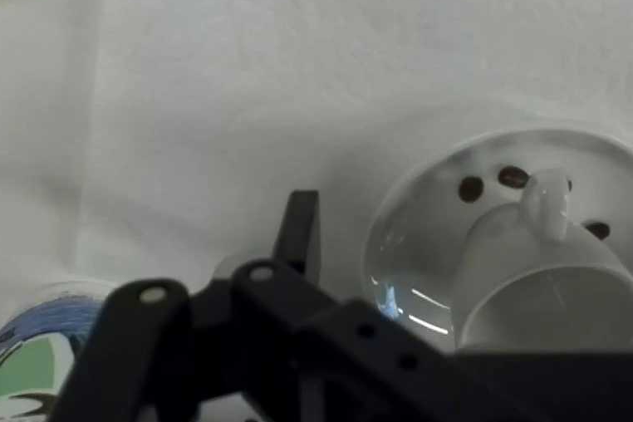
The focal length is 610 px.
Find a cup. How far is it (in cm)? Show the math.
Pixel: (546, 291)
Endpoints: (459, 262), (618, 259)
Span in pixels = sqrt((618 - 459)**2 + (262 - 259)**2) = 159 px
True span ~ 5.2 cm
Distance from the camera = focal length * true span / span in pixels = 610 * 5.2 / 159 = 19.9 cm
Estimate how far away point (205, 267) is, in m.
0.246
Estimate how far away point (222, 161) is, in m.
0.222
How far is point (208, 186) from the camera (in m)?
0.227
